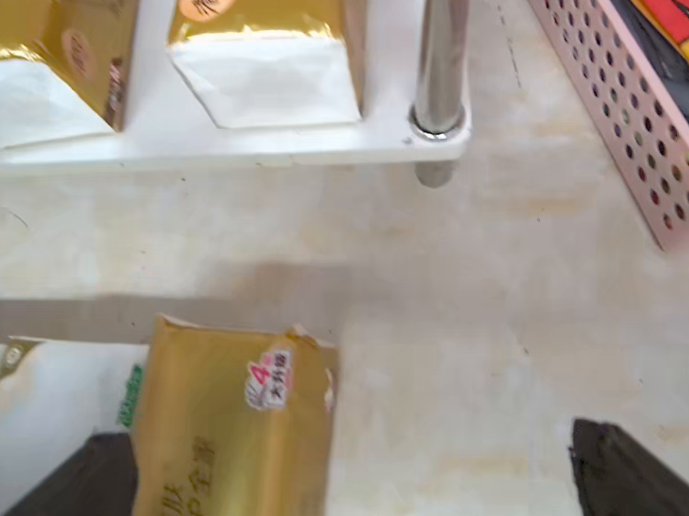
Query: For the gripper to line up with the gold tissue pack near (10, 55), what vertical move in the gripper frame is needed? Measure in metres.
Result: According to the wrist camera, the gold tissue pack near (10, 55) sits relative to the claw's center line at 0.04 m up.
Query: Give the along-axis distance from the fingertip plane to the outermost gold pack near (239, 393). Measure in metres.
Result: The along-axis distance from the fingertips to the outermost gold pack near (239, 393) works out to 0.09 m.
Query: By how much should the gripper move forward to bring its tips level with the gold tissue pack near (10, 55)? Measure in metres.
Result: The fingertips would come level with the gold tissue pack near (10, 55) after a forward move of 0.17 m.
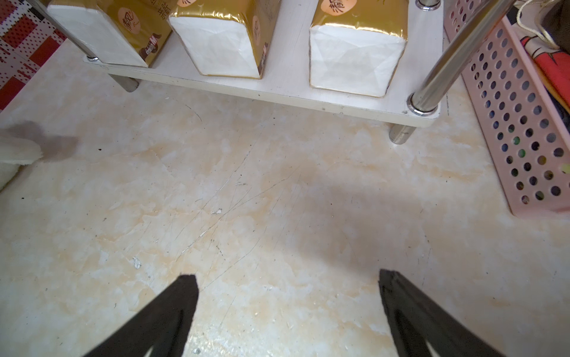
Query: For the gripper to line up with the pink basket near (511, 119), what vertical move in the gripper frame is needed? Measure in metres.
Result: According to the wrist camera, the pink basket sits relative to the claw's center line at 0.04 m up.
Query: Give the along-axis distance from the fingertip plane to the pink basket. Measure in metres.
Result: The along-axis distance from the fingertips to the pink basket works out to 0.17 m.
